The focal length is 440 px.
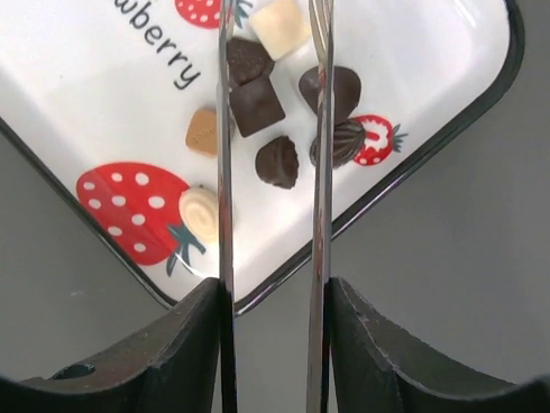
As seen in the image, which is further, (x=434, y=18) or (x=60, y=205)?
(x=60, y=205)

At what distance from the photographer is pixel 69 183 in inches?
10.50

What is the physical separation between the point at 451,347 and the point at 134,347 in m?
0.245

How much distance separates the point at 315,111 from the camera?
25.2cm

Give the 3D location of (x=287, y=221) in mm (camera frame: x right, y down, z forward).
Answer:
(8, 9, 268)

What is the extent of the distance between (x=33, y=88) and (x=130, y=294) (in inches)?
5.48

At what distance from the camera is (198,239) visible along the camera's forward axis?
0.898ft

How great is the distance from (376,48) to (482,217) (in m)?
0.119

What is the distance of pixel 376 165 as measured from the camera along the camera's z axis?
260 mm

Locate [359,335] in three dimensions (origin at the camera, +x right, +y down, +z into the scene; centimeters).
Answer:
(1.8, 2.8, 9.4)

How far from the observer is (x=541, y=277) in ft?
0.879

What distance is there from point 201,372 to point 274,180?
0.157 meters

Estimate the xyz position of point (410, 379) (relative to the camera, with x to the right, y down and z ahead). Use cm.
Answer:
(2.1, 2.7, 6.6)

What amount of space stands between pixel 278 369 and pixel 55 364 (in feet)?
0.490

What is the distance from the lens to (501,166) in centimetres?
26.2

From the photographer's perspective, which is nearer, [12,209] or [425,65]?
[425,65]

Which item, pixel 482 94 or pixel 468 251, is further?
pixel 468 251

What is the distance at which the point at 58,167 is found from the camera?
26.8 centimetres

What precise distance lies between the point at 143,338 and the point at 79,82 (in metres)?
0.223

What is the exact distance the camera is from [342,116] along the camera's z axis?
24.7 centimetres

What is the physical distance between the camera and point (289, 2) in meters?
0.255
